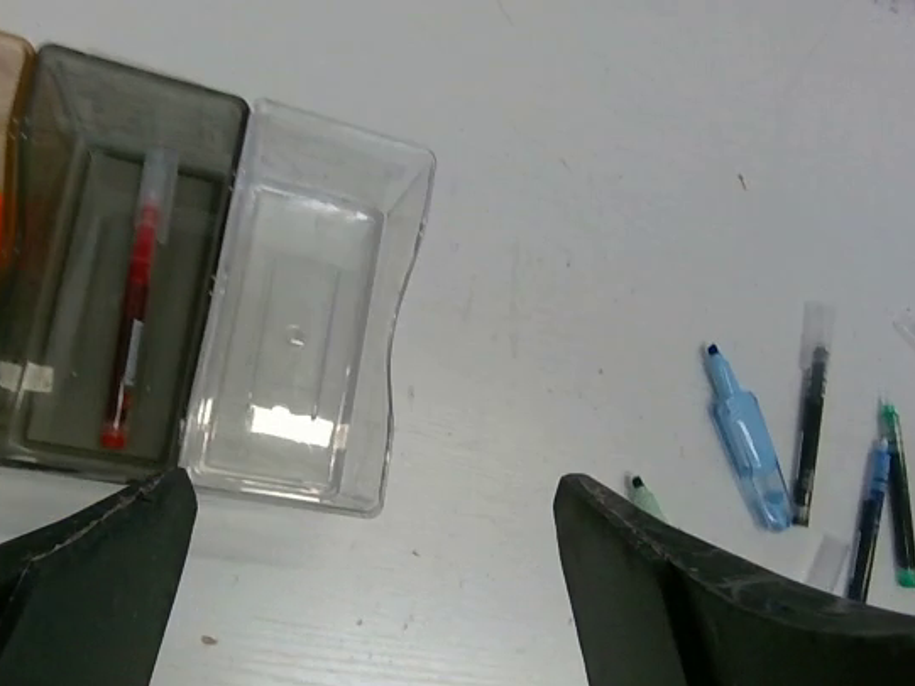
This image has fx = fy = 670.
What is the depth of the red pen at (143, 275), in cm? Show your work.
Physical size ≈ 14.1 cm
Endpoints: (116, 448), (163, 149)
Apparent size = √((163 − 116)² + (448 − 149)²) = 303 px
Distance from the camera = focal length × physical size ÷ apparent size = 670 × 14.1 ÷ 303 = 31.2 cm
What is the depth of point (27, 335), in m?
0.29
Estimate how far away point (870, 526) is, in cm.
40.7
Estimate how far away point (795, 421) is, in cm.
40.7
